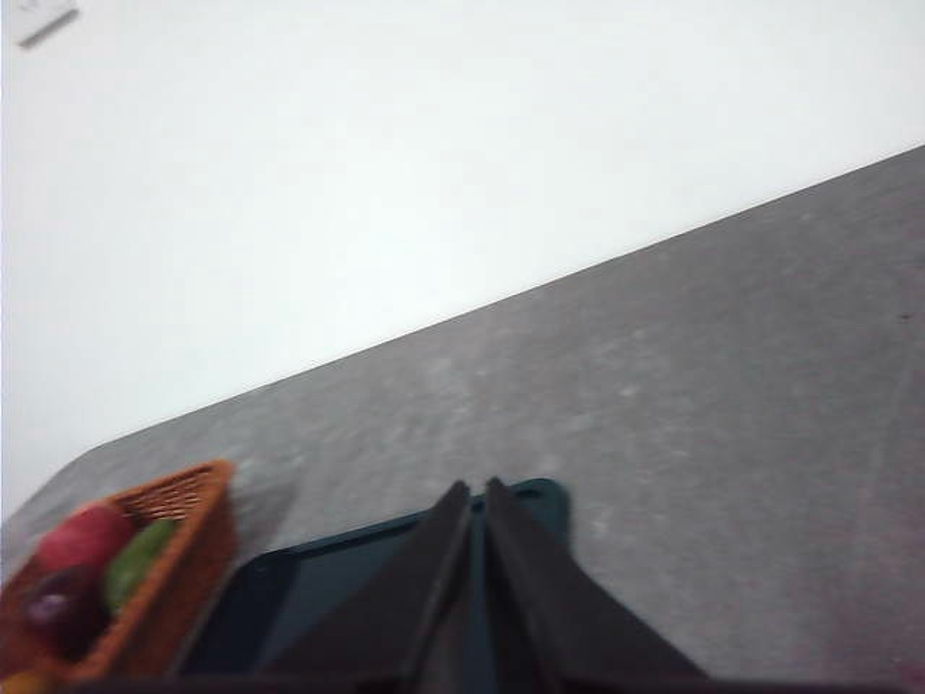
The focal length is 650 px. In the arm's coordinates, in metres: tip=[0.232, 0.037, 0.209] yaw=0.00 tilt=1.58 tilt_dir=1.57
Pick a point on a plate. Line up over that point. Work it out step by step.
Plate: pixel (291, 593)
Going straight down, the gripper lands: below the picture
Offset right in the picture ≈ -0.224 m
Offset up in the picture ≈ 0.256 m
Picture right, in the arm's axes = (cos(yaw), sin(yaw)) = (cos(0.00), sin(0.00)) = (1.000, 0.000)
Picture up, in the arm's axes = (-sin(yaw), cos(yaw)) = (0.000, 1.000)
Move = offset right * picture right + offset up * picture up = -0.224 * (1.000, 0.000) + 0.256 * (0.000, 1.000) = (-0.224, 0.256) m
Goal = tip + move = (0.232, 0.037) + (-0.224, 0.256) = (0.008, 0.293) m
Length of the move = sqrt((-0.224)^2 + 0.256^2) = 0.340 m
Lined up to begin with (within 0.02 m)? 0.340 >= 0.02, so no
